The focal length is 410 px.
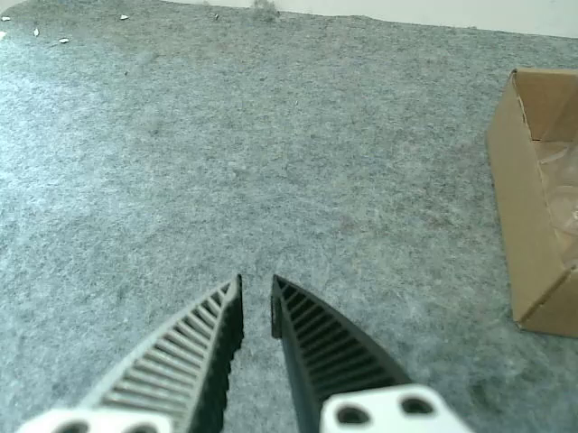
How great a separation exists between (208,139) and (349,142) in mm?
97

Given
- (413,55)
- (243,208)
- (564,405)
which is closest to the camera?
(564,405)

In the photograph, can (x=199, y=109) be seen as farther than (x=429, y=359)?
Yes

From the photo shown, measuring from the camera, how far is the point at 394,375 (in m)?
0.09

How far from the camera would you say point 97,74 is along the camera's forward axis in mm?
334

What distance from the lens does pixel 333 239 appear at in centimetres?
23.2

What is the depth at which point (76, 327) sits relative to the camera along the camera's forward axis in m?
0.21

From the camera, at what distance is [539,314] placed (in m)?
0.19

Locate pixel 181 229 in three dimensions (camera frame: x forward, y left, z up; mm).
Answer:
(238, 62, -6)

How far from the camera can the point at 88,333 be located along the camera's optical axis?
20.5cm

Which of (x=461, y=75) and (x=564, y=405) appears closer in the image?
(x=564, y=405)

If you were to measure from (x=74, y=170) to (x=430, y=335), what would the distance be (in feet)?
0.79

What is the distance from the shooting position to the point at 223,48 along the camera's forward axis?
35.5cm

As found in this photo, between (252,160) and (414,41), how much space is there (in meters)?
0.20

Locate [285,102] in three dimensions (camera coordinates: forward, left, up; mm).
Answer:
(305, 1, 88)

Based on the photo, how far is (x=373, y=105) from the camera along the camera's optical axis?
0.30 metres

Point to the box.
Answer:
(542,199)

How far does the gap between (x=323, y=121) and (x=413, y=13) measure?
18.2 centimetres
